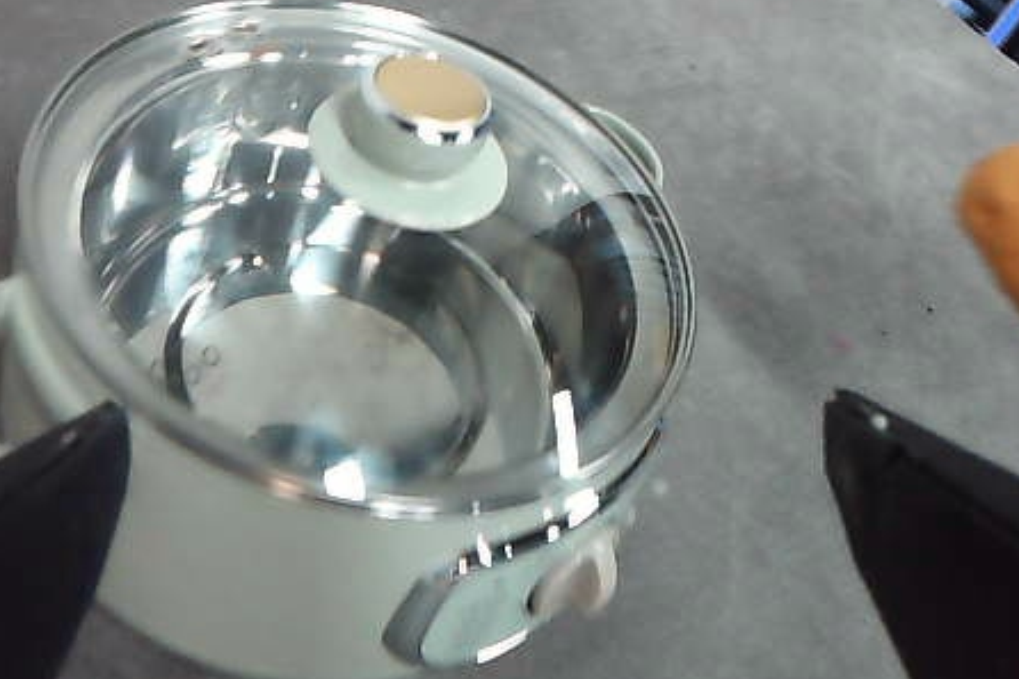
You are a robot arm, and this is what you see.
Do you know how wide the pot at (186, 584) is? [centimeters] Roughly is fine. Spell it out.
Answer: Twenty-three centimetres
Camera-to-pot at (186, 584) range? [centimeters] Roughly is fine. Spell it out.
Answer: Thirty-three centimetres
